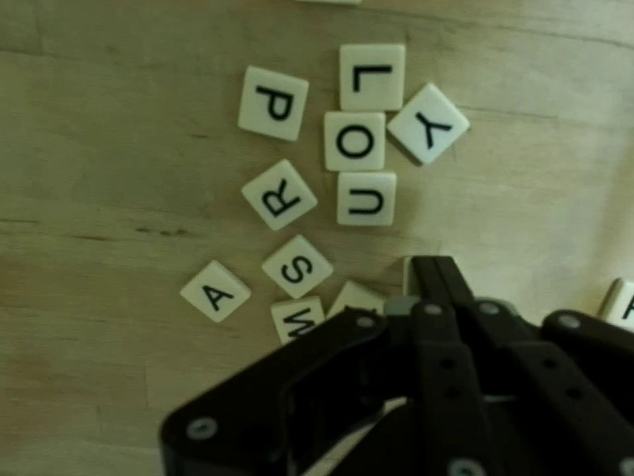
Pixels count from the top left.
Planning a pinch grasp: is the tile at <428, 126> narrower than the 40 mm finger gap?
Yes.
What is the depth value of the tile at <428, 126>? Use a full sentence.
The tile at <428, 126> appears at a camera distance of 14.8 cm.
